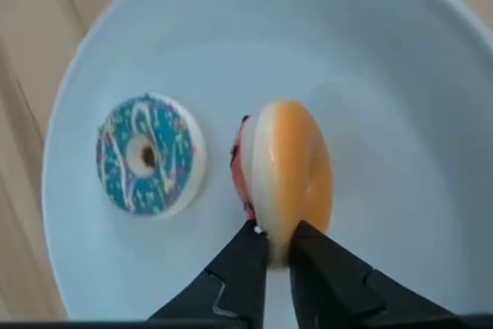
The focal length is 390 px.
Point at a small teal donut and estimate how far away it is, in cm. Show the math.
Location: (148, 154)
Opposite edges: (150, 95), (150, 215)
Span in the image = 215 - 95 = 120 px
Real span ≈ 4.6 cm
Depth = focal length * real span / span in the image = 390 * 4.6 / 120 = 14.9 cm
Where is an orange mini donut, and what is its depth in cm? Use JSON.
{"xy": [279, 154], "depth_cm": 9.5}
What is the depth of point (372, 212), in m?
0.12
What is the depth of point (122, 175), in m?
0.16
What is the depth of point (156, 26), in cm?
14.8
